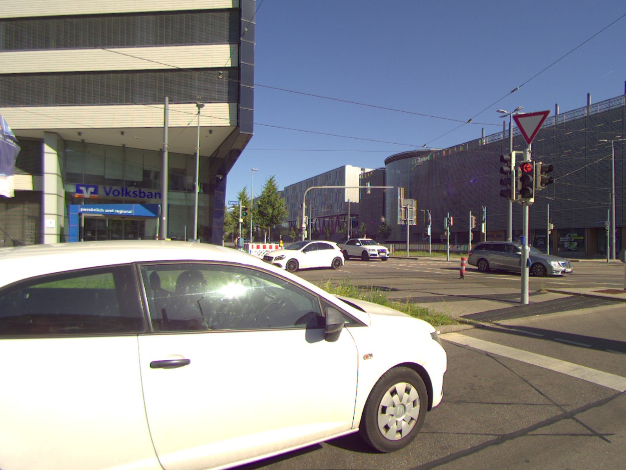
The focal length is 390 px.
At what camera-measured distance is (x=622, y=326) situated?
6284mm

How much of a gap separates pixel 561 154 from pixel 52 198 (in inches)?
2761

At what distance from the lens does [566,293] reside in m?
9.74

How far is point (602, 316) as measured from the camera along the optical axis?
7125mm

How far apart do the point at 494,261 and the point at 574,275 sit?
373 cm

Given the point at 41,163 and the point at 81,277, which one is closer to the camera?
the point at 81,277

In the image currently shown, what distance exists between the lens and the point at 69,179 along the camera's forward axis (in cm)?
3340

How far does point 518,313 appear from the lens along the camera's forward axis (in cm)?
716

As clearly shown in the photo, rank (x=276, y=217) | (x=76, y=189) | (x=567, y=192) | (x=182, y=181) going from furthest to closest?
(x=567, y=192) → (x=276, y=217) → (x=182, y=181) → (x=76, y=189)

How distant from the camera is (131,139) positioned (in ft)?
99.0

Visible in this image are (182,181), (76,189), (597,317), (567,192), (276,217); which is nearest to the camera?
(597,317)

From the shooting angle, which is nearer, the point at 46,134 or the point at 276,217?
the point at 46,134

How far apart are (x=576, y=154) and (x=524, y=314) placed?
84207mm

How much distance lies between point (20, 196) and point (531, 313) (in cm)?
3502

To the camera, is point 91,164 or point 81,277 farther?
point 91,164

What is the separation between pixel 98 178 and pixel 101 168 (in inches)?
32.4

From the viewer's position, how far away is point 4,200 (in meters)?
30.7

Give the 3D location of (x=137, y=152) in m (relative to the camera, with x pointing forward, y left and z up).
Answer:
(32.45, 14.23, 6.42)

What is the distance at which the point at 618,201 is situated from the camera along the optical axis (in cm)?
5460

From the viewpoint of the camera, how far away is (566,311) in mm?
7525

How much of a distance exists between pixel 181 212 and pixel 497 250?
29.5 m

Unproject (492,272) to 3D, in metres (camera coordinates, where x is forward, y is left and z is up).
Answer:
(16.50, -7.94, -1.61)

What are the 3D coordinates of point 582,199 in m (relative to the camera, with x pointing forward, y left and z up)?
(59.36, -43.49, 5.53)
